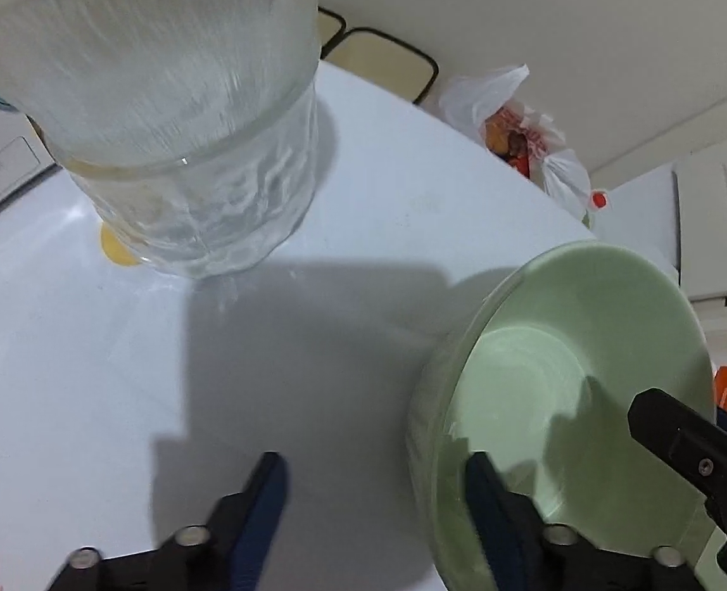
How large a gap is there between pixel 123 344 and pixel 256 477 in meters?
0.065

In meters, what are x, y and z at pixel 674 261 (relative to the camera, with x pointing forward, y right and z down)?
(1.104, 1.135, -0.182)

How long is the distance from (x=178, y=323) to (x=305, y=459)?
2.44 inches

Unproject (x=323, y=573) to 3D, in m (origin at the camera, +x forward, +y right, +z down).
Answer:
(0.111, -0.015, 0.097)

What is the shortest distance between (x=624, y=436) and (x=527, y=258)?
0.266 ft

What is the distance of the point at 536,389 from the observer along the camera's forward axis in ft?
0.436

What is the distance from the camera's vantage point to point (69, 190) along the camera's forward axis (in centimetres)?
11.8

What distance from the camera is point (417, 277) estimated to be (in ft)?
0.452

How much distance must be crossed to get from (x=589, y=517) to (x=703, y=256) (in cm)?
144.3

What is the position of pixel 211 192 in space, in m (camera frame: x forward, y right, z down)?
(0.087, -0.036, -0.026)

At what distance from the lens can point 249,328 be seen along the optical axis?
123 mm

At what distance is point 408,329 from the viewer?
0.134 m

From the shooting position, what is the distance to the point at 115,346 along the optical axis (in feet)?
0.370

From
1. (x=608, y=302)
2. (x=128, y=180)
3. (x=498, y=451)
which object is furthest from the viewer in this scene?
(x=498, y=451)

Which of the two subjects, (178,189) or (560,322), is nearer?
(178,189)

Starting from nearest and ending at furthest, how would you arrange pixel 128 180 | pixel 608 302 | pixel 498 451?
pixel 128 180 → pixel 608 302 → pixel 498 451

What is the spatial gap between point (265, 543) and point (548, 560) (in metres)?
0.069

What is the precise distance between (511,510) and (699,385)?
0.083 meters

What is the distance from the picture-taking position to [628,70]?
0.477 m

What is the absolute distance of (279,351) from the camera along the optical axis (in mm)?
124

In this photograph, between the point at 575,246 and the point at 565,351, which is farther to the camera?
the point at 565,351

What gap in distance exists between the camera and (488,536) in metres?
0.080
